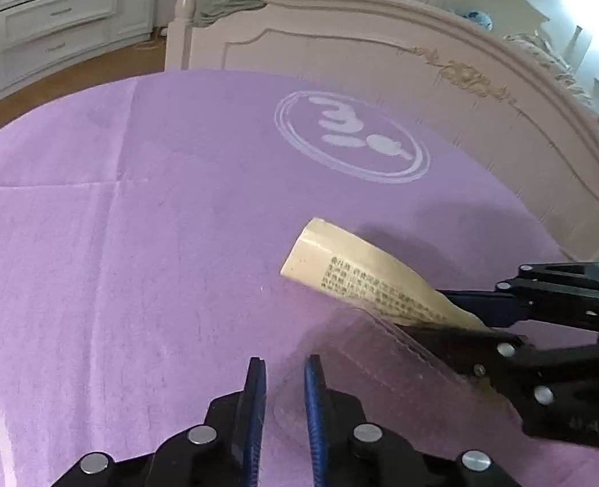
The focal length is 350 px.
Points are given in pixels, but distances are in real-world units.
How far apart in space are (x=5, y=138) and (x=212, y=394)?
25.8 cm

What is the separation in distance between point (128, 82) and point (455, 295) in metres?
0.33

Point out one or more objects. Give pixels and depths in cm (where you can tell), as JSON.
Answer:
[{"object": "white logo", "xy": [350, 137], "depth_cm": 30.8}, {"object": "purple tablecloth", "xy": [93, 266], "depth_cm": 15.3}, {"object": "clear plastic sheet", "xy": [383, 363]}]

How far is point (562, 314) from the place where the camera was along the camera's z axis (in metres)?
0.14

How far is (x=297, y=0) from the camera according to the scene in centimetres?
87.0

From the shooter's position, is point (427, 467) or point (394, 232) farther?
point (394, 232)

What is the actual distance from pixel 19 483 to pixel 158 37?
2.93 metres

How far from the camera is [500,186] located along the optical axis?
0.34m

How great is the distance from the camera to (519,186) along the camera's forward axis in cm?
96.8

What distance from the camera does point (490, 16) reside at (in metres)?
2.05

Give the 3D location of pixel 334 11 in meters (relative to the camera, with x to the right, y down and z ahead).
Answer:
(0.107, -0.683, 0.861)

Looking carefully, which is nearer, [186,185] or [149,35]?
[186,185]

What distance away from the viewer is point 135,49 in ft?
6.47

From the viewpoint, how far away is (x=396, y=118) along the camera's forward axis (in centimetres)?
36.3

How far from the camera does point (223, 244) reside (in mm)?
184

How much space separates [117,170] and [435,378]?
0.22 meters

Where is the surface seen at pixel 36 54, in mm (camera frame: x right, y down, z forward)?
(-1453, -1135, 1353)

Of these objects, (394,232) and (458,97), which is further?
(458,97)
